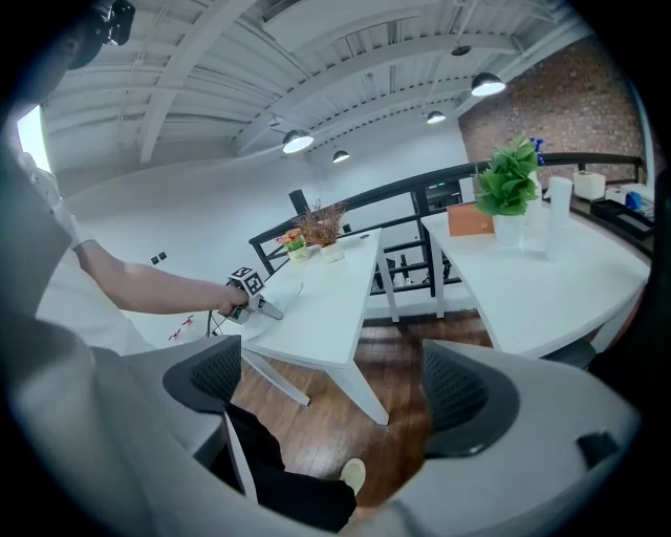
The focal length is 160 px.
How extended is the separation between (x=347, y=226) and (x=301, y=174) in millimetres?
2682

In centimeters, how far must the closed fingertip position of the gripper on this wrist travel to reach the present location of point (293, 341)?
32.3

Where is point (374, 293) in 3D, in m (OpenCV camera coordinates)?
(0.374, 0.220, 1.379)

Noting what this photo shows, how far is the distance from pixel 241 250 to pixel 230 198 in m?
1.040

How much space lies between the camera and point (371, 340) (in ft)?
3.859

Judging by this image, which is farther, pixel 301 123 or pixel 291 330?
pixel 301 123

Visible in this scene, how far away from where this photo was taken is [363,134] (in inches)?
175.49

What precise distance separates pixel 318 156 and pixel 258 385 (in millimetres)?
6758

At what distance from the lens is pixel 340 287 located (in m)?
0.524

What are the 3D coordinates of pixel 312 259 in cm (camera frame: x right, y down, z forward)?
(-11.4, -5.1, 88.9)

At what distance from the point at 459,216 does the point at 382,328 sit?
3.383ft

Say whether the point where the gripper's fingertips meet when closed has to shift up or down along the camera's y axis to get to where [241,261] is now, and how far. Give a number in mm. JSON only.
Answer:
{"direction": "up", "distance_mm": 184}

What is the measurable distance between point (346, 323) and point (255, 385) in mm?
1351

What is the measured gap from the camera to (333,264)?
71.1 cm

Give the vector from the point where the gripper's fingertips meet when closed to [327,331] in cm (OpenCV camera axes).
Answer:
(-0.6, 10.2, 26.4)

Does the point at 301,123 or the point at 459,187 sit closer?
the point at 301,123

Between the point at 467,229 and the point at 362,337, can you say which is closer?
the point at 467,229

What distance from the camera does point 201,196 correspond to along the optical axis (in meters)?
2.078

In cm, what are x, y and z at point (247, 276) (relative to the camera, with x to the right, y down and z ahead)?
(-23.3, 2.1, 40.3)

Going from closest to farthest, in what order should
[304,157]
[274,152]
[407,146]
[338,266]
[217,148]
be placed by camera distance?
[338,266] → [217,148] → [274,152] → [407,146] → [304,157]

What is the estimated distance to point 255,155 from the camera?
3.155 m

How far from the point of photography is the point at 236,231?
2.690 meters

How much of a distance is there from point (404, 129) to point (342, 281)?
6248mm

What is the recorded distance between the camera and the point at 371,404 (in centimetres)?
46.6

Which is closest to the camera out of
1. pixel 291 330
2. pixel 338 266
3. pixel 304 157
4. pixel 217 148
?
pixel 291 330

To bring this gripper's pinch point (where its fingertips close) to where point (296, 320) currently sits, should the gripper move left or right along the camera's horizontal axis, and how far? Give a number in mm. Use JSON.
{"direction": "left", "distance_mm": 105}

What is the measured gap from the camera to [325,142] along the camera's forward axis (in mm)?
4902
